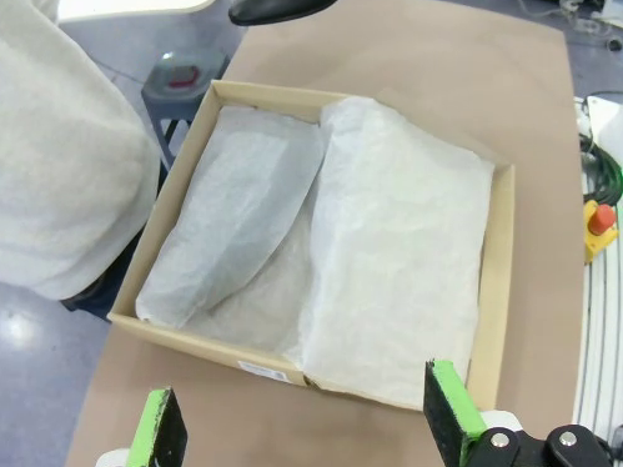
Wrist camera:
Pixel column 14, row 345 farther than pixel column 407, row 437 by? Round it. Write numbers in words.
one hundred eight centimetres
Between the box at column 501, row 281 and pixel column 69, row 377, what's the distance? Round it. Write numbers in words.
one hundred fifty-seven centimetres
How far apart, point to point, are pixel column 196, row 291 and pixel column 70, row 254? Round it. Write numbers in words.
twenty-three centimetres
Could you estimate how far pixel column 608, row 189 is from the camera? Round it. Write numbers in words.
sixty-eight centimetres
Depth of the box at column 501, row 281 from the viewer? Round it. Write numbers in words.
fifty-one centimetres
Pixel column 70, row 254 or pixel column 196, row 291: which one is farther away from the camera?
pixel column 70, row 254
